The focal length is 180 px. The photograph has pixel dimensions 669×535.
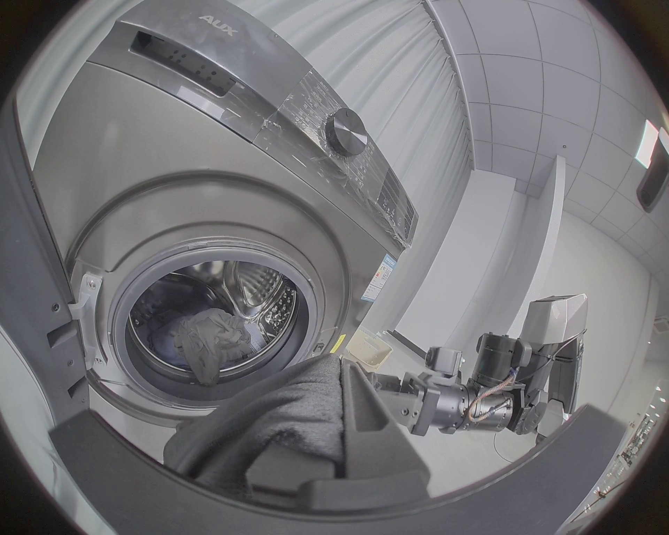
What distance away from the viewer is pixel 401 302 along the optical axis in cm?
210.1

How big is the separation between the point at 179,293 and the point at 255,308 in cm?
25.1

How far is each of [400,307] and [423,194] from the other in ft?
4.428

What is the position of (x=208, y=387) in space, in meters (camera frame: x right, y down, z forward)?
(-0.250, 0.241, 0.274)

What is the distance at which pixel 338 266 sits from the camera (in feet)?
1.001

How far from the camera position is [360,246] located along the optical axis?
30.7 cm

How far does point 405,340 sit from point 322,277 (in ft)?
7.883

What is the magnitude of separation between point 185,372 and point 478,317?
273.1 cm

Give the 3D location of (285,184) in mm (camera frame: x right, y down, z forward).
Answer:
(-54, -90, 184)

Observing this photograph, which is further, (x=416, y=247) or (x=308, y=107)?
(x=416, y=247)

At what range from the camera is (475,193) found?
2.147 meters

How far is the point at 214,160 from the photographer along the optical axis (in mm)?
131

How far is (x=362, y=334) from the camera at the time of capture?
1.043m

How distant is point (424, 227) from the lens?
170.4 centimetres

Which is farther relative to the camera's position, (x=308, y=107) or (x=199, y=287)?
(x=199, y=287)

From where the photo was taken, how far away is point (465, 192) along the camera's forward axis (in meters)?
2.229

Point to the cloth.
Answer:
[279,418]

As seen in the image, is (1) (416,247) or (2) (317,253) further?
(1) (416,247)
